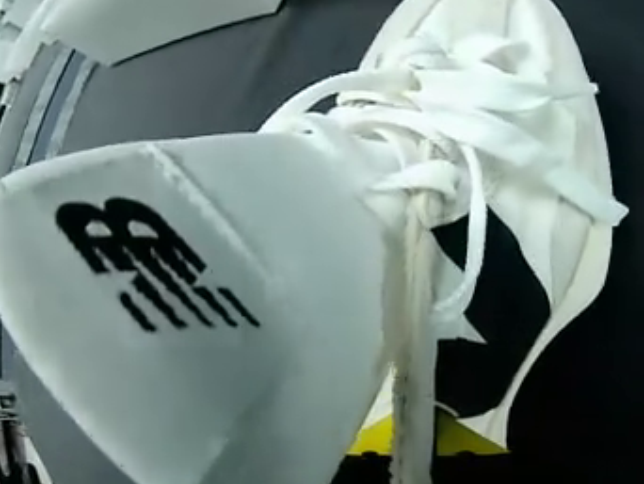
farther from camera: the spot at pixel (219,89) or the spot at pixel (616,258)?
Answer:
The spot at pixel (219,89).
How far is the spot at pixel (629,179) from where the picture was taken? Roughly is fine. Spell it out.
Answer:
Fourteen centimetres.
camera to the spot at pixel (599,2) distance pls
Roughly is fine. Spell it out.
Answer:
Sixteen centimetres.
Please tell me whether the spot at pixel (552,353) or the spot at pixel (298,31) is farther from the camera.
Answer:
The spot at pixel (298,31).
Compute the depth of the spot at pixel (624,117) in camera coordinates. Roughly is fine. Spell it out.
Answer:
Fourteen centimetres.
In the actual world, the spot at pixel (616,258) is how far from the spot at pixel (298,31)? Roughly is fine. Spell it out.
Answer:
Twenty-seven centimetres.
